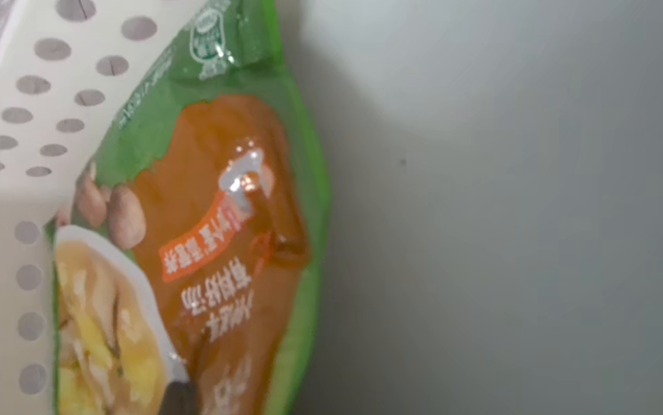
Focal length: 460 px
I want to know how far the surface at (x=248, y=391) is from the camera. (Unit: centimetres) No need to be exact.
Roughly 7 cm.
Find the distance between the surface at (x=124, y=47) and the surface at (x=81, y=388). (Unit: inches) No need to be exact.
My estimate is 4 in.
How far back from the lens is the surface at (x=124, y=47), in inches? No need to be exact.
Roughly 4 in from the viewpoint.
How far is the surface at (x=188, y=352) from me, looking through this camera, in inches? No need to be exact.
Roughly 3 in from the viewpoint.
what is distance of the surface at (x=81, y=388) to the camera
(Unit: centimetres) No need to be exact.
I'd say 12 cm.
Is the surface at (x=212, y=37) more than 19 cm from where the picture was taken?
no
